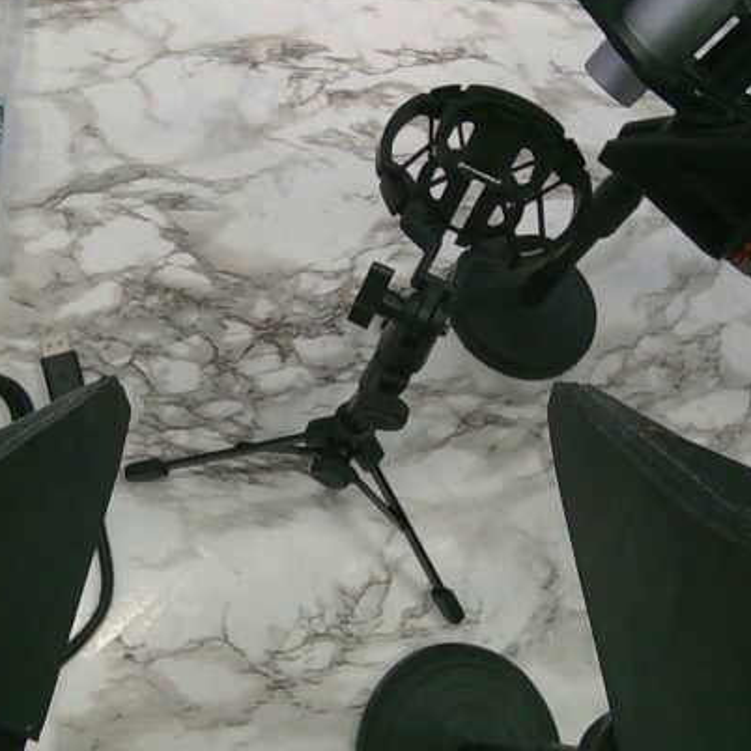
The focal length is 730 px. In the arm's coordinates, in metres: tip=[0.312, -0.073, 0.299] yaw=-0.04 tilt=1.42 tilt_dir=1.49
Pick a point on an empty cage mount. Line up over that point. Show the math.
Empty cage mount: at (484, 172)
Where the gripper would land: (228, 612)
Error right in the image ~ 0.082 m
Error up in the image ~ 0.160 m
Image right, in the arm's axes = (cos(yaw), sin(yaw)) = (cos(-0.04), sin(-0.04)) = (0.999, -0.040)
Image up, in the arm's axes = (-sin(yaw), cos(yaw)) = (0.040, 0.999)
Move = error right * image right + error up * image up = 0.082 * (0.999, -0.040) + 0.160 * (0.040, 0.999) = (0.088, 0.157) m
Target = tip + move = (0.312, -0.073) + (0.088, 0.157) = (0.400, 0.084) m
Distance to move = sqrt(0.088**2 + 0.157**2) = 0.180 m
Already lined up (within 0.02 m)? 0.180 >= 0.02, so no
